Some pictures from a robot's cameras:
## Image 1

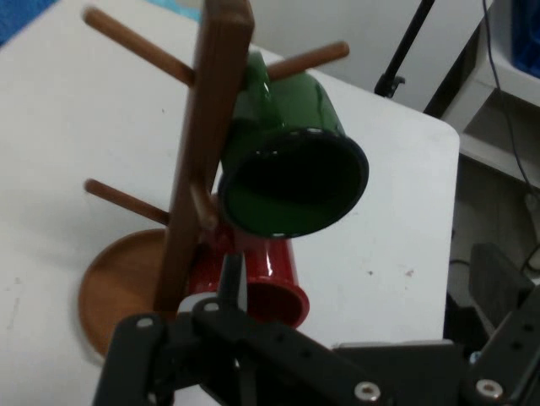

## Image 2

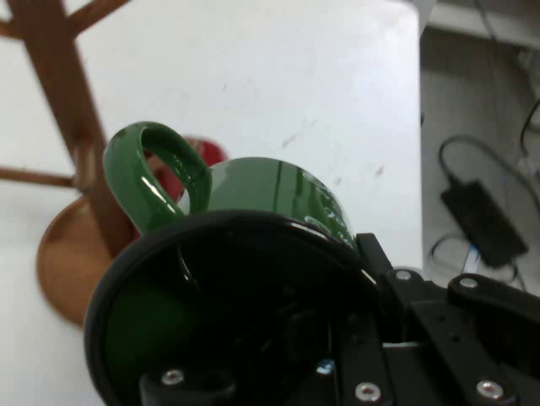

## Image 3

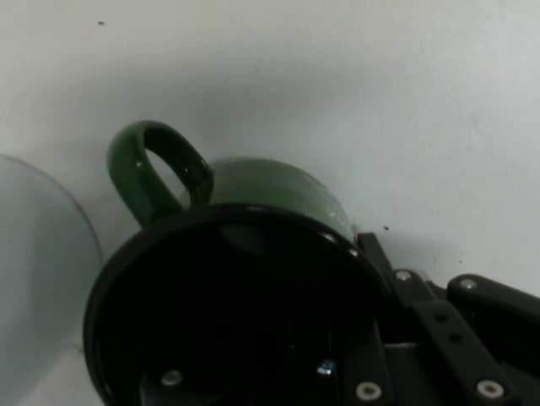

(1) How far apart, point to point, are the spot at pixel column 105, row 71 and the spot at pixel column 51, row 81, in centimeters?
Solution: 2.3 cm.
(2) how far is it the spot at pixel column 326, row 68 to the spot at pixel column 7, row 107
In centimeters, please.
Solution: 13.1 cm.
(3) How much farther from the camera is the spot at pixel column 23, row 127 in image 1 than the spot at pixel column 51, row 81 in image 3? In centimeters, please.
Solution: 34.4 cm.
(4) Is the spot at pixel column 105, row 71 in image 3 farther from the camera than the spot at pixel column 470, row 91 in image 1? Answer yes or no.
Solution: No.
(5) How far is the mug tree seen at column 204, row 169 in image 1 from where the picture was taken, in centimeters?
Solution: 31.3 cm.
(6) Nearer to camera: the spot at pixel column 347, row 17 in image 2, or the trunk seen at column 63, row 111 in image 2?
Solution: The trunk seen at column 63, row 111 in image 2.
